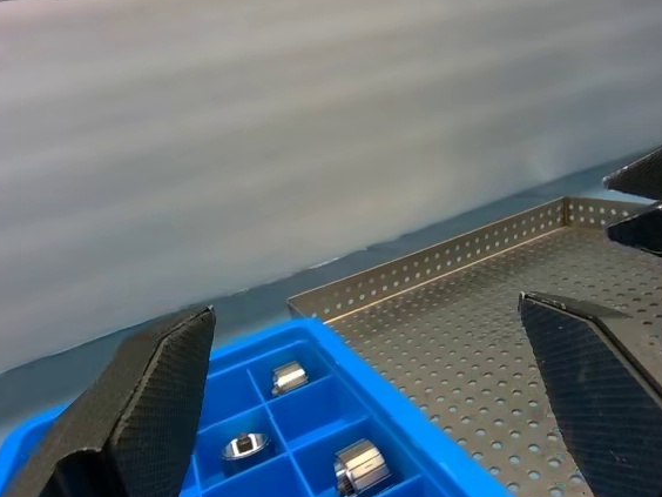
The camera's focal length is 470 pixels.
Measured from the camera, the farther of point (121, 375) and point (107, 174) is point (107, 174).
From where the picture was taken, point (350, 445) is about 26.1 cm away.
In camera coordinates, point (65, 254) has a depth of 52.2 cm.
